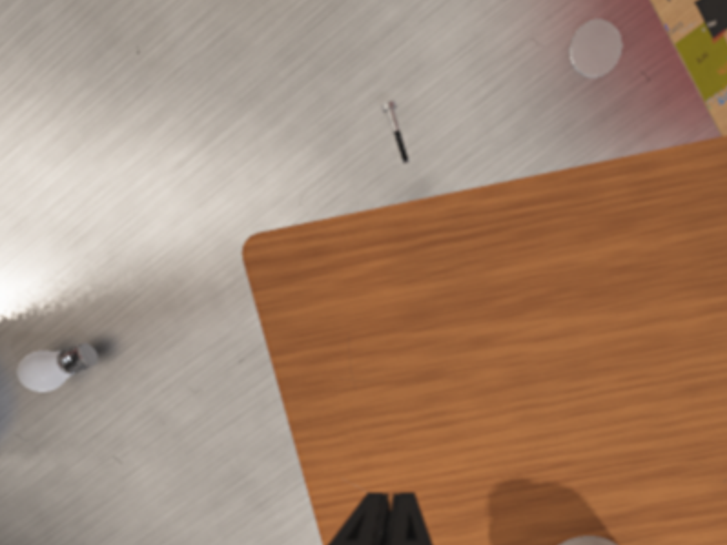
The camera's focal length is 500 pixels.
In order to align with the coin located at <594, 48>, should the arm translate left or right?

Right

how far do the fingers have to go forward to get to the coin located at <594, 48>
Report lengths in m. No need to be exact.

About 0.18 m

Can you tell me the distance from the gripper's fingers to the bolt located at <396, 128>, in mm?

About 206 mm

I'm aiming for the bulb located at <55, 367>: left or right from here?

Left

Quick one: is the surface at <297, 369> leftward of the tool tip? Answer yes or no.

Yes

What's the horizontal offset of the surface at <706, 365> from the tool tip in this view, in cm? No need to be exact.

Right: 17 cm

